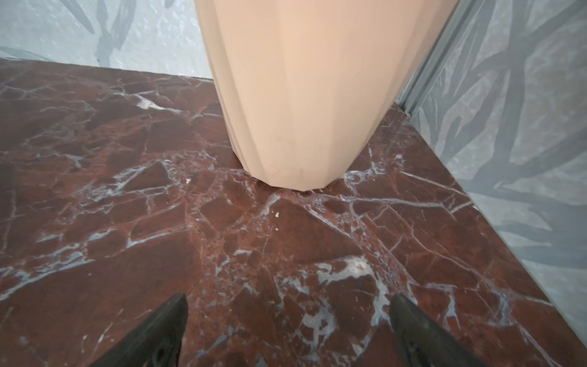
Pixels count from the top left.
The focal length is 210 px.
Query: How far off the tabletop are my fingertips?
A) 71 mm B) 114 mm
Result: A
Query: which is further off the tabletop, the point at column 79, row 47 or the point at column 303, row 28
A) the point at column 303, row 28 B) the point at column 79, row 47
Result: A
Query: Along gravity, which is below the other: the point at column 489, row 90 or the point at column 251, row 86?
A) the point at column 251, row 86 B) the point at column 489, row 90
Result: B
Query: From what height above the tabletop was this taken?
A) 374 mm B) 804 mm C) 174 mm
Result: C
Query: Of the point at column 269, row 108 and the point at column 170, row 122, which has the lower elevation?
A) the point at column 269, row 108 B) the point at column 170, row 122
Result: B
